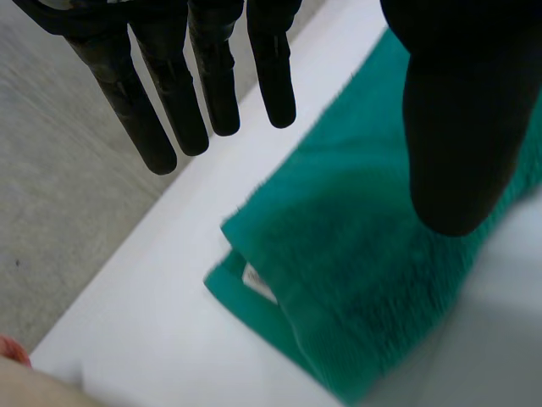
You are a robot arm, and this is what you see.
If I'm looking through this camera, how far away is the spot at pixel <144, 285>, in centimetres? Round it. 35 centimetres, roughly.
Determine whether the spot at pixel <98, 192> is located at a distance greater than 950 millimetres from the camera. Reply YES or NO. NO
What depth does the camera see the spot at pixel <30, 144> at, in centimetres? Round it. The spot at pixel <30, 144> sits about 49 centimetres away.
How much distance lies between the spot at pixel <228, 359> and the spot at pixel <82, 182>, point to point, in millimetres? About 455 millimetres apart.
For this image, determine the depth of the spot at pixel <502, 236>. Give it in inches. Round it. Depth: 5 inches.
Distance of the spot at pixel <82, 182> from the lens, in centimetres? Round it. Depth: 53 centimetres.
